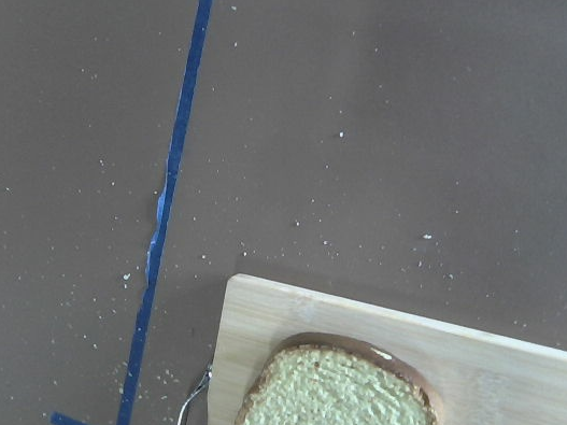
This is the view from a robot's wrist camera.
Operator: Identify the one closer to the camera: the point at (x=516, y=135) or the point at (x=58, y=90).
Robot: The point at (x=516, y=135) is in front.
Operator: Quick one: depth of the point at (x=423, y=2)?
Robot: That's 29.0 cm.
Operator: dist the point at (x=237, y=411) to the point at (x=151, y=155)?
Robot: That's roughly 17.9 cm.
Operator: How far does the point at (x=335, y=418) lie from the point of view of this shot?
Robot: About 27.8 cm from the camera.
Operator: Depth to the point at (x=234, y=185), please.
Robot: Maybe 32.9 cm.
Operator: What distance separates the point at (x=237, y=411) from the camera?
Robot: It's roughly 31.6 cm from the lens.
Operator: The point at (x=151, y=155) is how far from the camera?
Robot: It's about 34.5 cm away.
